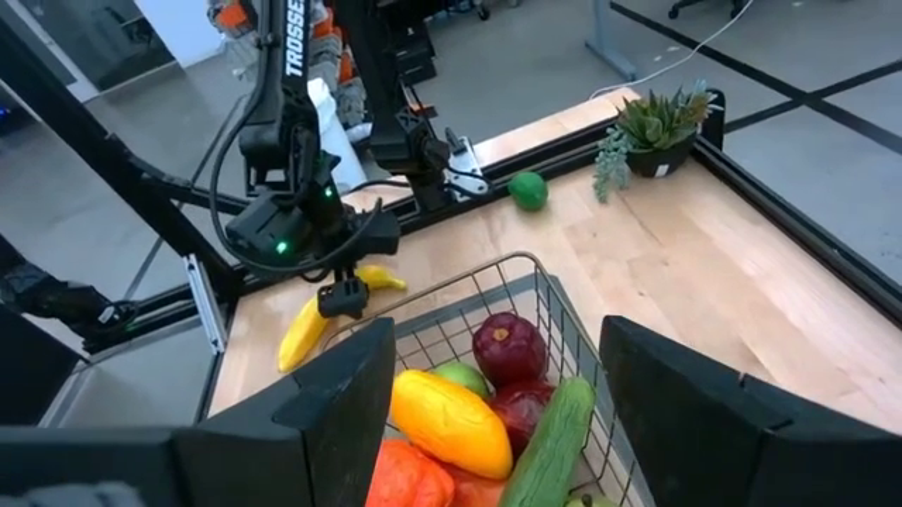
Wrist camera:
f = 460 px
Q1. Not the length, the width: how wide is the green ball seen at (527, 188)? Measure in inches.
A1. 2.2 inches

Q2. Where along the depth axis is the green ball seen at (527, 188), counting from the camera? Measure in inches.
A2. 25.0 inches

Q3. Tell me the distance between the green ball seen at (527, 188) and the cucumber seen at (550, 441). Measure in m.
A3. 0.388 metres

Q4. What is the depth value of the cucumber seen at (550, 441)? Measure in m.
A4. 0.323 metres

